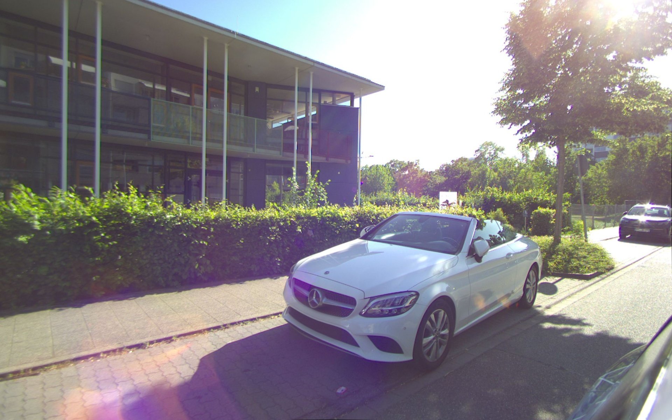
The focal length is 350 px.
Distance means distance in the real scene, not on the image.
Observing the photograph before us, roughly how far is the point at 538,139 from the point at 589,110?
4.67 feet

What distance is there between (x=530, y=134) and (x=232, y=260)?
7856 mm

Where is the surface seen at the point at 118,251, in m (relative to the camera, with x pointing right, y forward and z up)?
(-3.20, 5.22, -0.66)

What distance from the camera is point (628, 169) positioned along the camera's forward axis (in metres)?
36.1

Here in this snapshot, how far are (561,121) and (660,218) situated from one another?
11729mm

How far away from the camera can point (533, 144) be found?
910cm

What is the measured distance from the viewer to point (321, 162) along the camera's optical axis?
17.2m

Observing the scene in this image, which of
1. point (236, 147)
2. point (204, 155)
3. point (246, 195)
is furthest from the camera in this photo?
point (246, 195)

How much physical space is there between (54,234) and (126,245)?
86cm

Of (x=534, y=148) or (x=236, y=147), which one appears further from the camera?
(x=236, y=147)

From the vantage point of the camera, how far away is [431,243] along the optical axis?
5.35 meters

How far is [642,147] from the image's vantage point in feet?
120

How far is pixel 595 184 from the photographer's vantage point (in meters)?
55.2

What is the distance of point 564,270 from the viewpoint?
7.54m

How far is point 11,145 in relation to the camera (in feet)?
40.3

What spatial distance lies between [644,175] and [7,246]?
47070 mm

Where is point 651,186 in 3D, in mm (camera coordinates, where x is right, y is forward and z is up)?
(32641, 35476, 1944)

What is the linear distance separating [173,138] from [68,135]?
3.29m

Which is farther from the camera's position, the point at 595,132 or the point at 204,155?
the point at 204,155

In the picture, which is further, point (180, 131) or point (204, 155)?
point (204, 155)

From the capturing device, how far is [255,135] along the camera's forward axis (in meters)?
14.0

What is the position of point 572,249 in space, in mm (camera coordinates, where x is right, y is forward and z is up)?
(5707, 8235, -995)

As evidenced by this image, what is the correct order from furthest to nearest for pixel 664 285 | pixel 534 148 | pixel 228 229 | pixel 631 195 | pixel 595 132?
pixel 631 195
pixel 534 148
pixel 595 132
pixel 664 285
pixel 228 229
